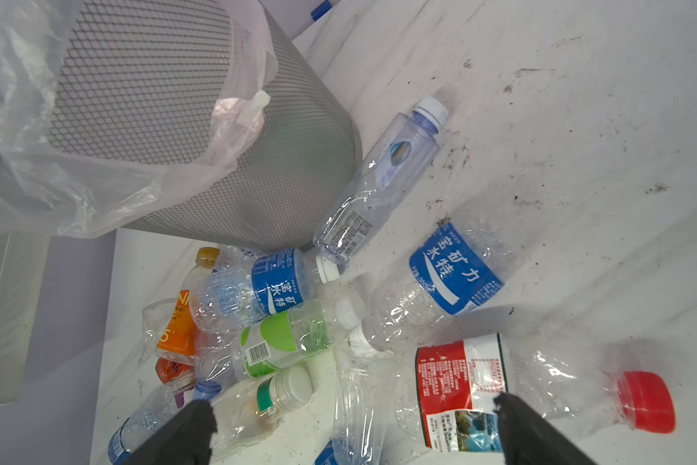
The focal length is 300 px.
(1) Scanning the photo bottom row first and moving up, which gets encountered earlier, the red-and-white label at column 460, row 379 or the blue label at column 449, row 270?
Solution: the red-and-white label
(2) If the photo is cropped starting at the lower edge, would the blue label at column 449, row 270 be removed before the white cap at column 431, row 108?
Solution: yes
(3) Is the gripper's right side, from the camera's view, the side facing the white cap at column 431, row 108?
Solution: yes
(4) Would shifting the gripper slightly leftward, as seen by the camera, bring it nearer to the white cap at column 431, row 108?
Solution: no
(5) If I nudge the red-and-white label at column 460, row 379 horizontally to increase its separation from the gripper, does it move right or left?
Solution: right
